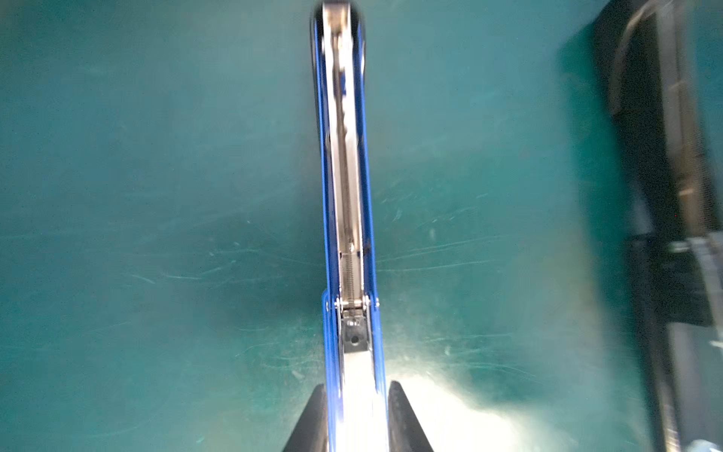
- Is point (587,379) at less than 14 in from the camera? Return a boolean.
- true
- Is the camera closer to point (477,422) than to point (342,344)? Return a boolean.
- false
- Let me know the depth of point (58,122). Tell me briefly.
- Measured from the camera, point (58,122) is 5.8 in away.
